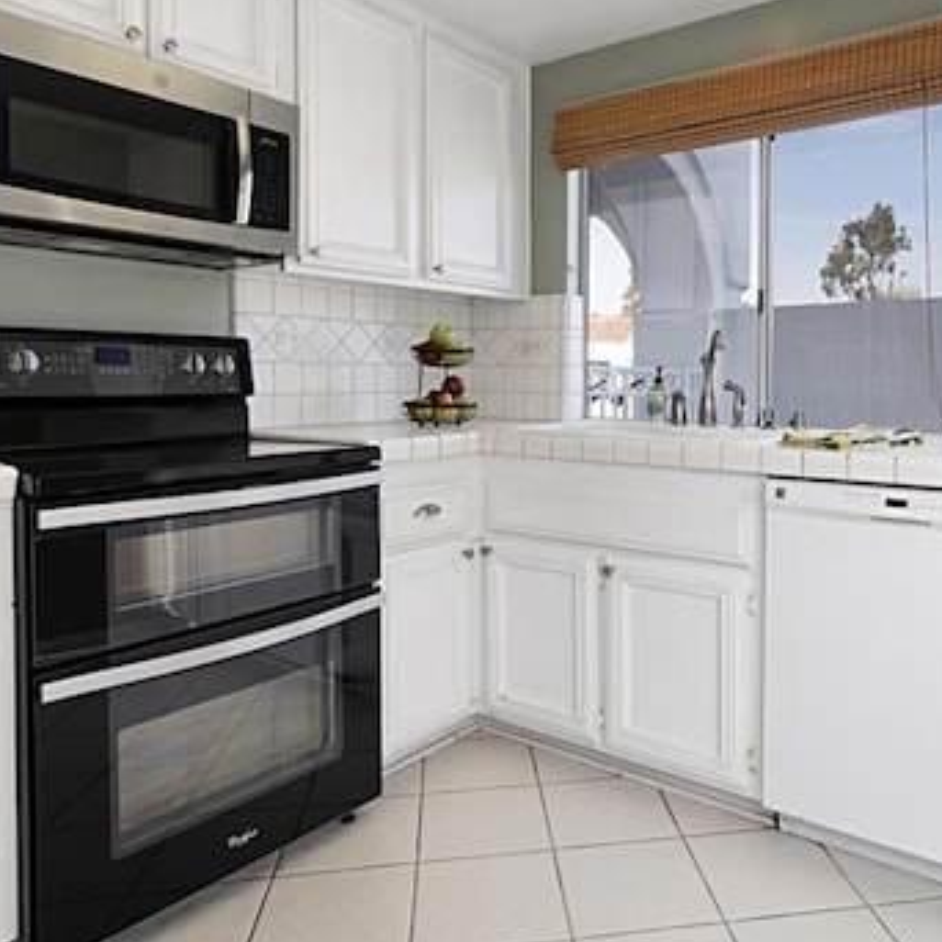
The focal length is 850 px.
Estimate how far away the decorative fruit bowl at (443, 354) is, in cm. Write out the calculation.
Edges: (411, 351), (474, 356)
True size ≈ 22.4 cm
Size in the image = √((474 − 411)² + (356 − 351)²) = 63 px
Depth = focal length × true size ÷ size in the image = 850 × 22.4 ÷ 63 = 302.2 cm
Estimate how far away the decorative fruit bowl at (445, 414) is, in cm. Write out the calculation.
Edges: (404, 411), (477, 411)
True size ≈ 24.7 cm
Size in the image = 477 − 404 = 73 px
Depth = focal length × true size ÷ size in the image = 850 × 24.7 ÷ 73 = 287.6 cm
